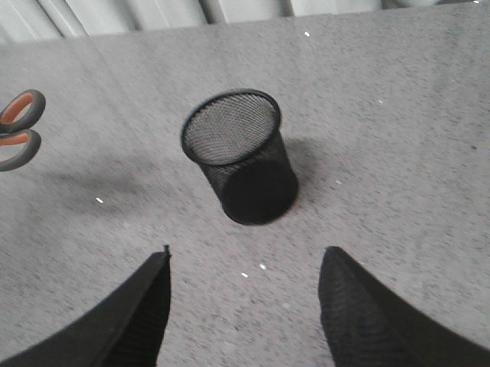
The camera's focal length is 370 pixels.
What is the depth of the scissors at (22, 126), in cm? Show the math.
Physical size ≈ 6.5 cm
Edges: (22, 92), (22, 165)
Apparent size = 165 − 92 = 73 px
Distance from the camera = focal length × physical size / apparent size = 370 × 6.5 / 73 = 32.9 cm
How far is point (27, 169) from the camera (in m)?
0.527
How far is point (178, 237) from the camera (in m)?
0.378
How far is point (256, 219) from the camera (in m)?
0.356
